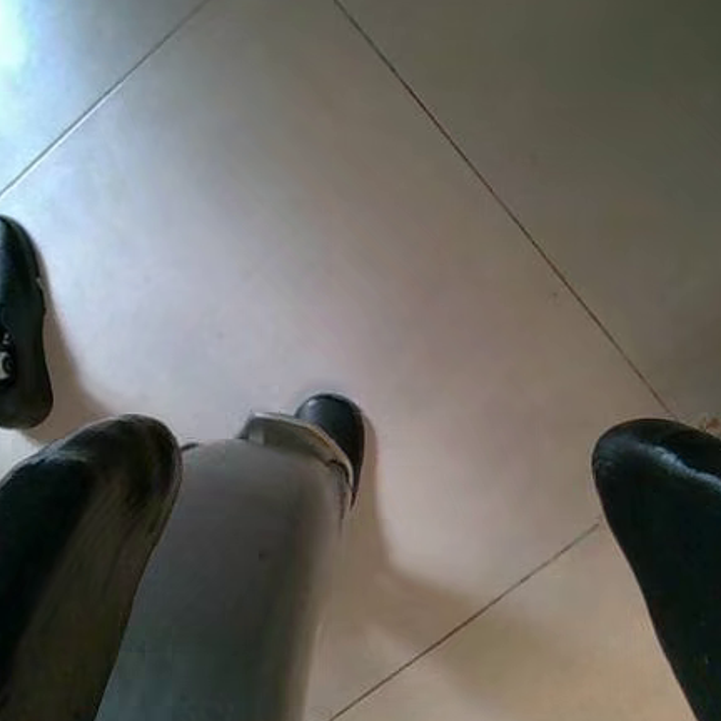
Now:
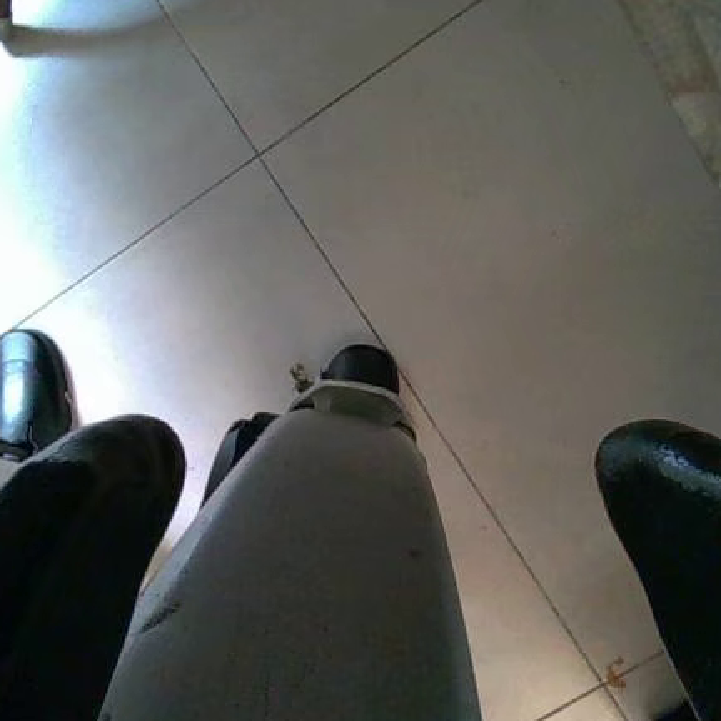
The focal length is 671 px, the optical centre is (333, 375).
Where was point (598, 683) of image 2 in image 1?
hidden
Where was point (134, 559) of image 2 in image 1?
on the gripper
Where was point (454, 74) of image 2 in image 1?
out of view
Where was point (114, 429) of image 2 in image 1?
on the gripper
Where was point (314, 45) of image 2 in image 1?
out of view
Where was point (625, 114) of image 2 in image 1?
out of view
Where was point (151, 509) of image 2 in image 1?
on the gripper
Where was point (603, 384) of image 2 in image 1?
[665, 121]
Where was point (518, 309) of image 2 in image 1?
[565, 53]
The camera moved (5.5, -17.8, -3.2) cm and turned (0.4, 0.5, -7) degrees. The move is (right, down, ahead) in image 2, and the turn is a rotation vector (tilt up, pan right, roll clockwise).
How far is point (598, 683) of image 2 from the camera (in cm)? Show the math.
In image 1: hidden, so can't triangulate
Estimated depth ≈ 61.2 cm
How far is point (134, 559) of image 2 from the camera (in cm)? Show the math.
In image 1: it moves with the camera, so can't triangulate
Estimated depth ≈ 8.5 cm
